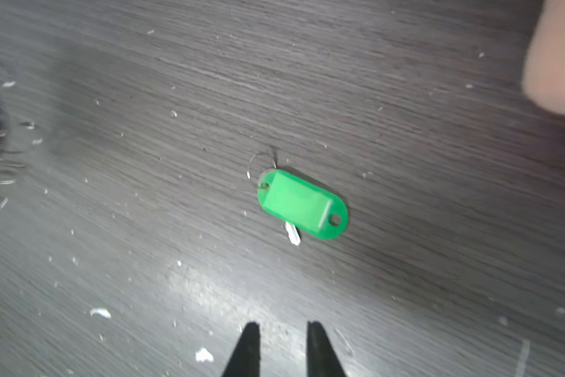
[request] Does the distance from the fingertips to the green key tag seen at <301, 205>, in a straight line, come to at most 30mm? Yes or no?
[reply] No.
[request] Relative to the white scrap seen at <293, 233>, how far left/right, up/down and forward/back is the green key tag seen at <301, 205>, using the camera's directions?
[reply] Right: 4mm, up: 14mm and back: 4mm.
